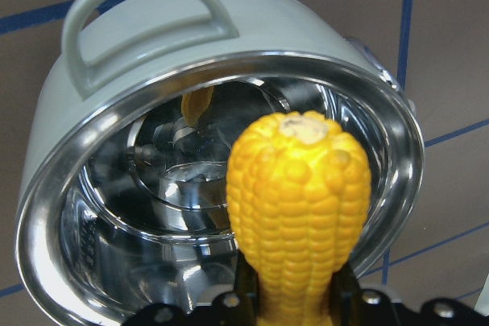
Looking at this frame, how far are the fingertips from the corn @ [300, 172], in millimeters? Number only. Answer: 70
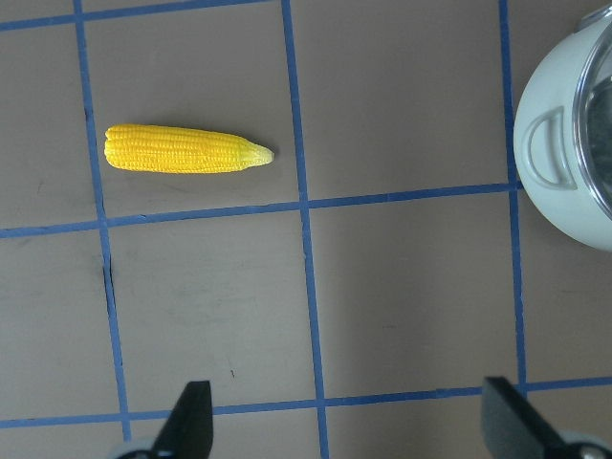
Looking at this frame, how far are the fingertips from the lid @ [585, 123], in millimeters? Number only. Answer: 331
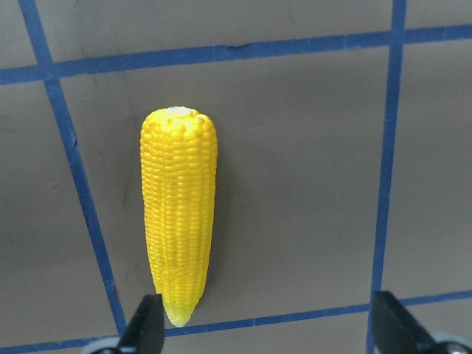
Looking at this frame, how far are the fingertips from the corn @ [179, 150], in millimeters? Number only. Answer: 100
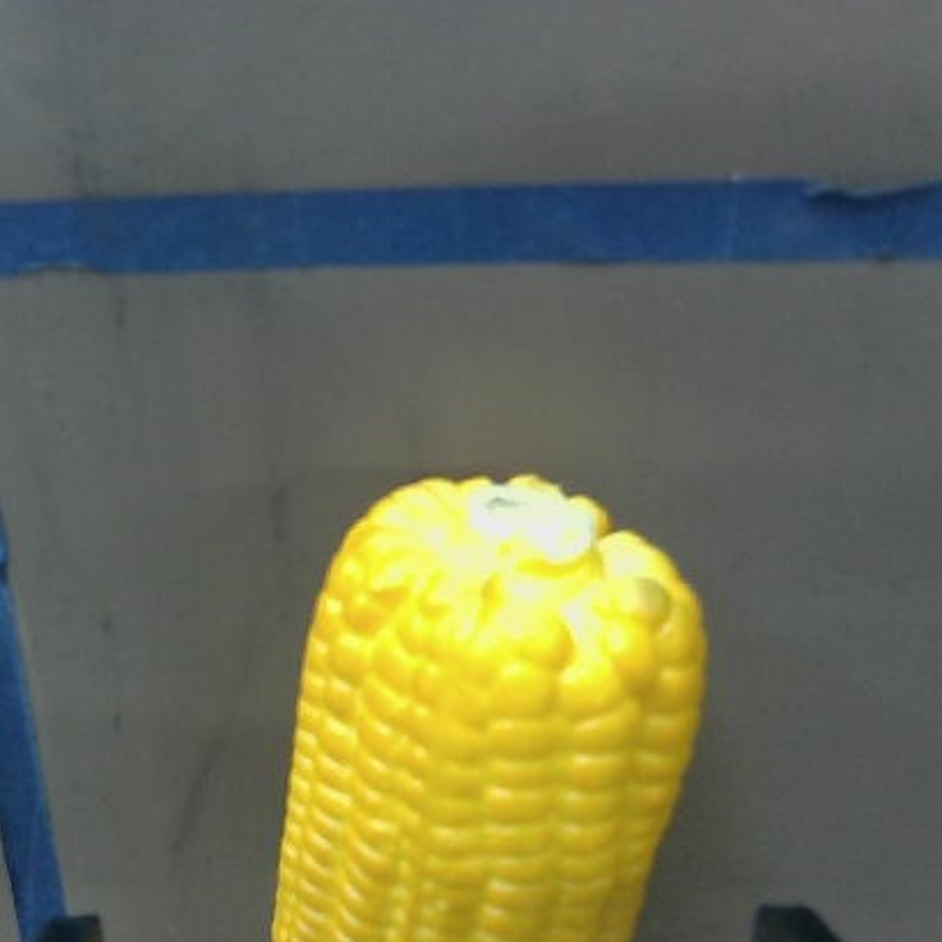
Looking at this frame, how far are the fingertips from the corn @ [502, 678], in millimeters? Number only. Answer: 62
